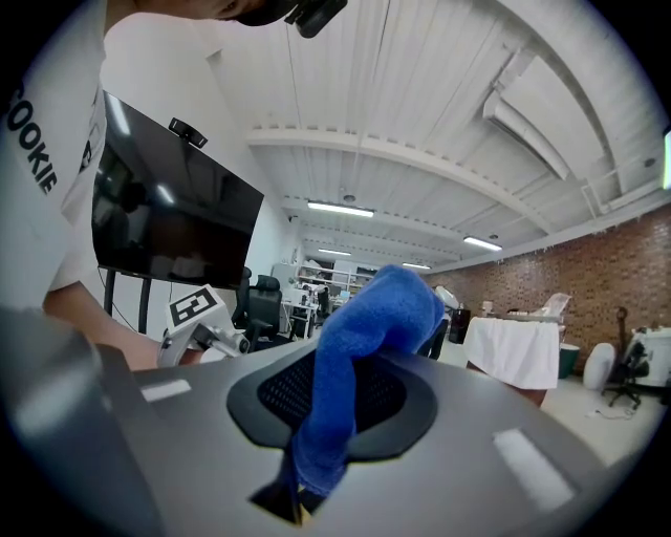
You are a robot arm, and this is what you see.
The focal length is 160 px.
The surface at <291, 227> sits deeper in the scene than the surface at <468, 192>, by two hundred four centimetres.
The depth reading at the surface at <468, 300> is three hundred ninety-one centimetres.
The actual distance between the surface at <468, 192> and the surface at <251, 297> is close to three hundred fifty-two centimetres.
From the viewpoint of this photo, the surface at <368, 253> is four hundred seventy-seven centimetres away.
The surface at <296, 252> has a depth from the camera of four hundred twenty-two centimetres.
